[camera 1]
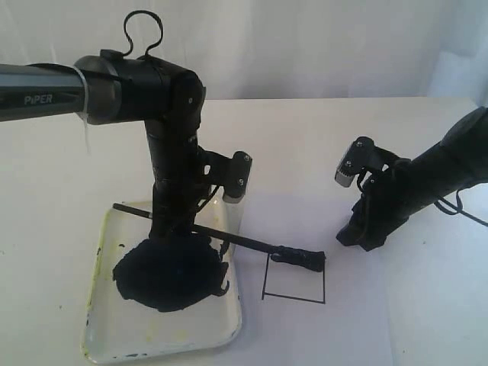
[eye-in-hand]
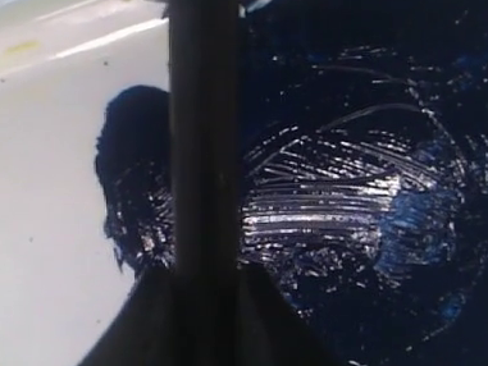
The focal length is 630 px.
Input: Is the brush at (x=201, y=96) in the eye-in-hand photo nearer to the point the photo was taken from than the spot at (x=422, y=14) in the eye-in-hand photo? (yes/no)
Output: Yes.
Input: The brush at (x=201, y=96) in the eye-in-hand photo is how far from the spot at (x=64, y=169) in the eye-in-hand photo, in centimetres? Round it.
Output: 7 cm.
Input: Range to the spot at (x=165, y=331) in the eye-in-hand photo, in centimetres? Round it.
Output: 9 cm.
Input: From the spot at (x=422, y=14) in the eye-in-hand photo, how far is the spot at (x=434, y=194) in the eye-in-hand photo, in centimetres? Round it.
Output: 4 cm.
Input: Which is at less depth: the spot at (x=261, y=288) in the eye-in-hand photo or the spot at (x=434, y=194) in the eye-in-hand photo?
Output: The spot at (x=261, y=288) in the eye-in-hand photo.
